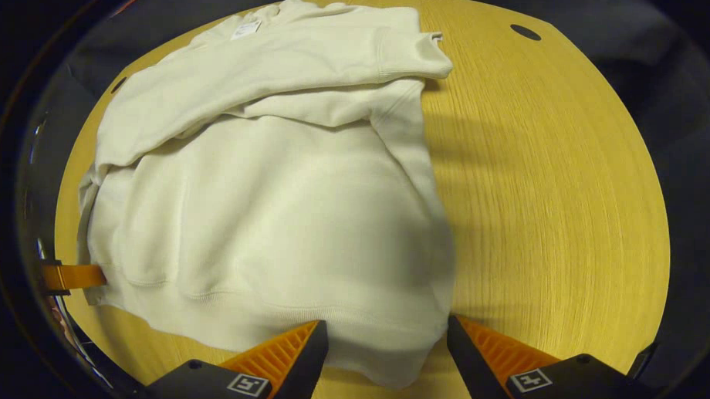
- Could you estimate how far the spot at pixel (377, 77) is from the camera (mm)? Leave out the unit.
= 170
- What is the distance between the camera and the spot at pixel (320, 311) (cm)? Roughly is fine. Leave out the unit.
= 13
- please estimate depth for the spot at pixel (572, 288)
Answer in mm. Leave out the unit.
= 121
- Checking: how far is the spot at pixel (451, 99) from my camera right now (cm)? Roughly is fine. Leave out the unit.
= 18
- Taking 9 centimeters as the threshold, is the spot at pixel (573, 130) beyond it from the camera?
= yep
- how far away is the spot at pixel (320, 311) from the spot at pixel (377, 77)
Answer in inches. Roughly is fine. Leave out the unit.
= 7
